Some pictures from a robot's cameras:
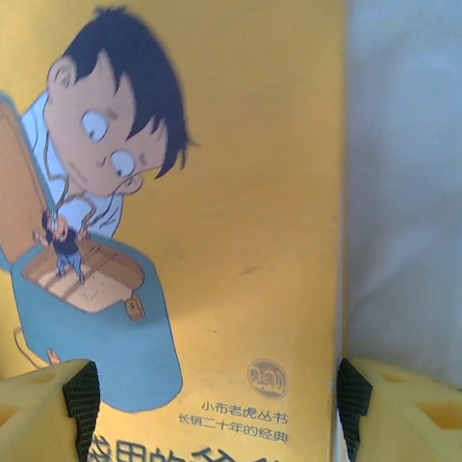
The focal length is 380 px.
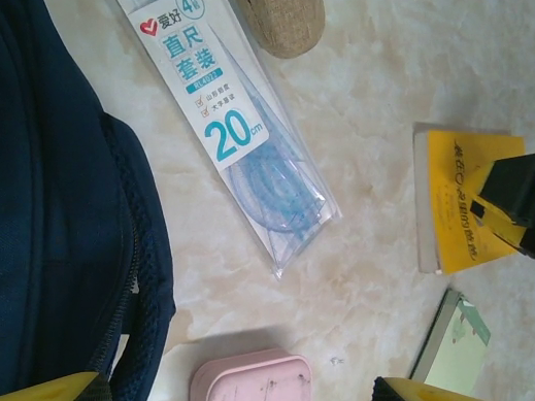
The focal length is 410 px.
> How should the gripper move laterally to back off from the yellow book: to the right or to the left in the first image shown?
right
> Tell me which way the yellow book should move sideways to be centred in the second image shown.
left
